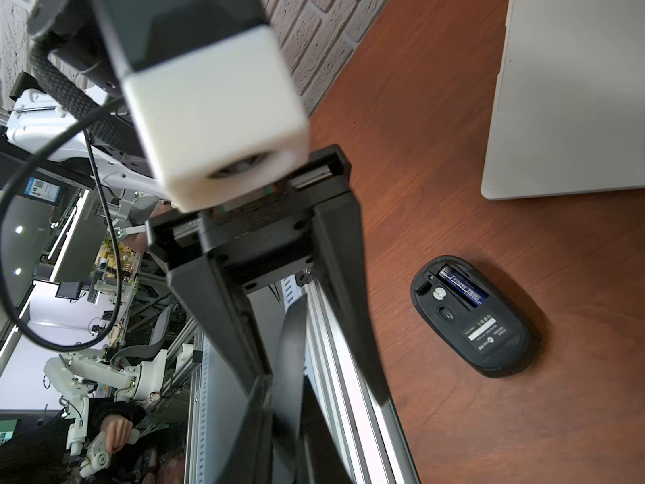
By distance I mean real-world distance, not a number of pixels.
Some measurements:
What's the distance between the spot at pixel <530, 391> and the spot at pixel <333, 205>? Round it. 21 cm
What distance is the spot at pixel <169, 412> from the camera at? Round it. 79 cm
Distance of the spot at pixel <530, 391> from the lens? Round it. 22 cm
Camera-to-spot at pixel <514, 280> range? Round it. 25 cm
